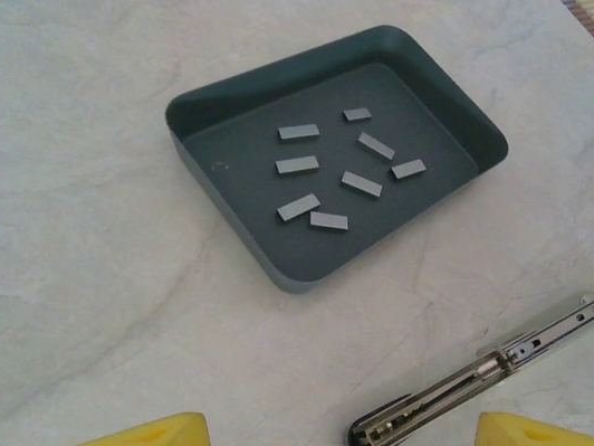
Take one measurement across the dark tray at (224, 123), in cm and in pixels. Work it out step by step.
True size: about 18.1 cm
Opposite edges: (284, 59), (397, 229)
Size in pixels = sqrt((397 - 284)^2 + (229 - 59)^2) = 204 px
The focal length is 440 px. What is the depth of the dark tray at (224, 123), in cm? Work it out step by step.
Distance from the camera = focal length * true size / size in pixels = 440 * 18.1 / 204 = 39.0 cm
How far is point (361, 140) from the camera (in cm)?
41.0
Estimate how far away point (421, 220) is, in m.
0.406
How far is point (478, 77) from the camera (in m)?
0.516
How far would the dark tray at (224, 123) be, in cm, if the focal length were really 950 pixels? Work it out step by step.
Distance from the camera = focal length * true size / size in pixels = 950 * 18.1 / 204 = 84.3 cm
